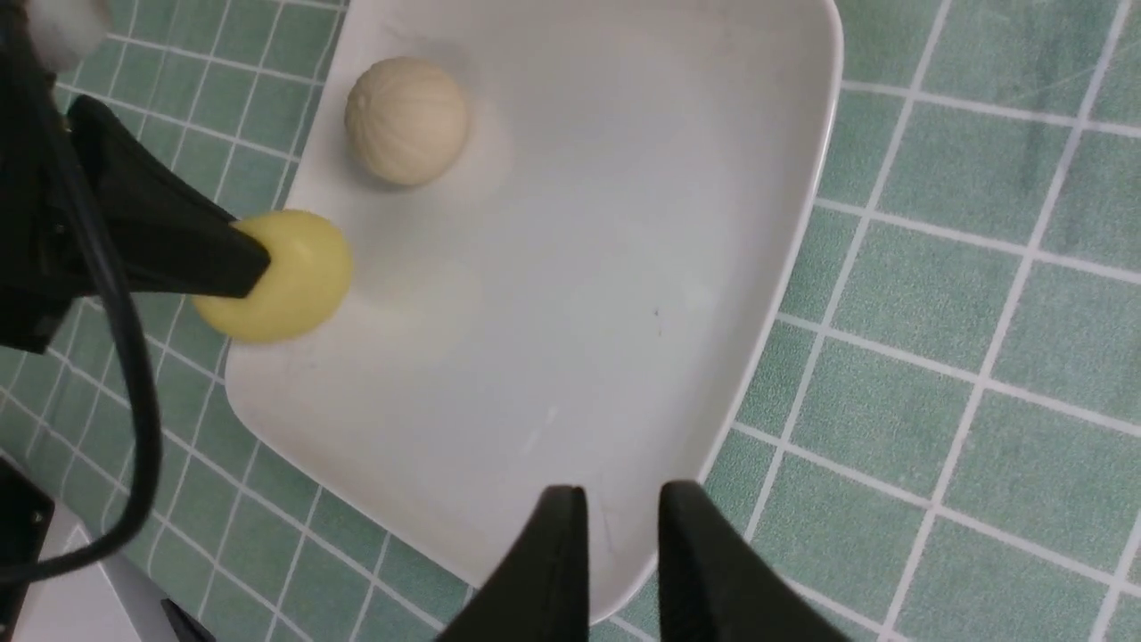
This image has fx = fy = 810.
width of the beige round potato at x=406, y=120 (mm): 50
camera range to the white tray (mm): 314
